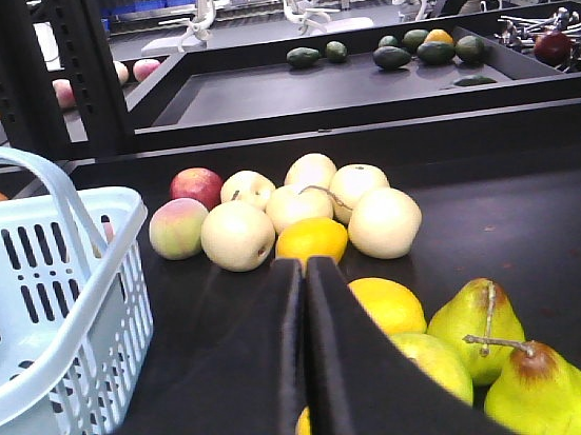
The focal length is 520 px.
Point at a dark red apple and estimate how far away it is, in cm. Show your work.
Pixel: (553, 45)
Endpoints: (537, 40), (568, 55)
Size in pixels = sqrt((568 - 537)^2 + (55 - 40)^2) = 34 px
Real size: about 7.3 cm
Distance from the camera = focal length * real size / size in pixels = 520 * 7.3 / 34 = 111.6 cm
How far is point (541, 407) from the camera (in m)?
0.329
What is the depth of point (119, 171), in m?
0.834
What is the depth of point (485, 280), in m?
0.406
